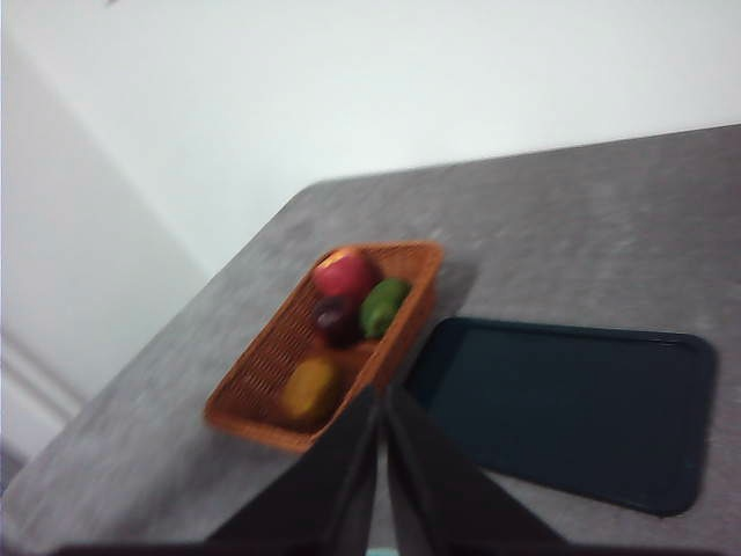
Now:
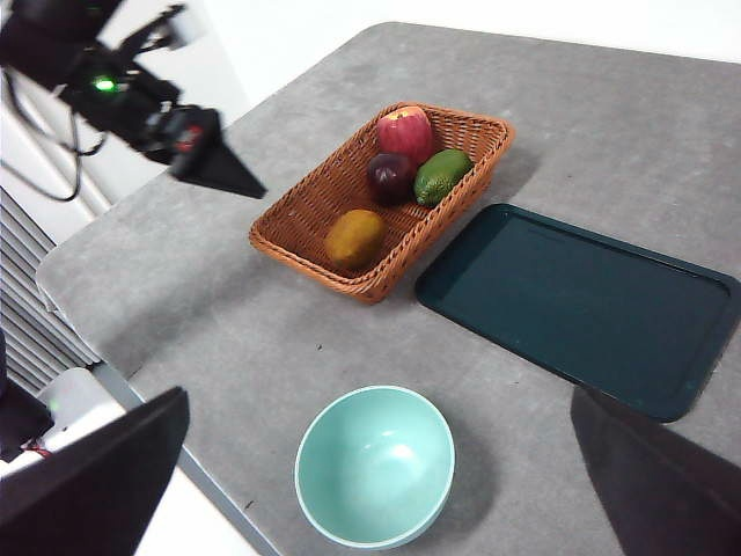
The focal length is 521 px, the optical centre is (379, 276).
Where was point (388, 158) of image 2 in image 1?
[330, 302]
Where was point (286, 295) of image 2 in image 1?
[254, 470]
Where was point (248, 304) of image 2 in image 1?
[215, 490]
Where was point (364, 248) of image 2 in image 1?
[323, 396]
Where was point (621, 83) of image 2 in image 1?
[532, 182]
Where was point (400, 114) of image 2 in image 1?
[333, 258]
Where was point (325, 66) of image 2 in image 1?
[267, 232]
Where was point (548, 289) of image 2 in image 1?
[516, 393]
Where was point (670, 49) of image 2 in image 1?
[567, 142]
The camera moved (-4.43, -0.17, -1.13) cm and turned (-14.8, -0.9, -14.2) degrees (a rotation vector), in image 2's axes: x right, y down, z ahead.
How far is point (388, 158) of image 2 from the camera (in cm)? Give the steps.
Match in image 1: (330, 302)
Lens distortion: small
Corrected for the turn = (330, 302) rotated by (14.8, 0.9, 14.2) degrees = (349, 155)
Parallax in x = 349 - 388 = -39 px
Pixels from centre = 349 - 379 = -30 px
Depth = (focal length * move right - pixels from centre * move ahead) / parallax = (521 * (-4.43) - (-30) * (-1.13)) / (-39) = (-2308.03 - 33.9) / (-39) = -2341.93 / (-39) = 60.0 cm
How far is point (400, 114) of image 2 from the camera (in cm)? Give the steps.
Match in image 1: (333, 258)
Lens distortion: small
Corrected for the turn = (333, 258) rotated by (14.8, 0.9, 14.2) degrees = (363, 110)
Parallax in x = 363 - 400 = -37 px
Pixels from centre = 363 - 379 = -16 px
Depth = (focal length * move right - pixels from centre * move ahead) / parallax = (521 * (-4.43) - (-16) * (-1.13)) / (-37) = (-2308.03 - 18.08) / (-37) = -2326.11 / (-37) = 62.9 cm
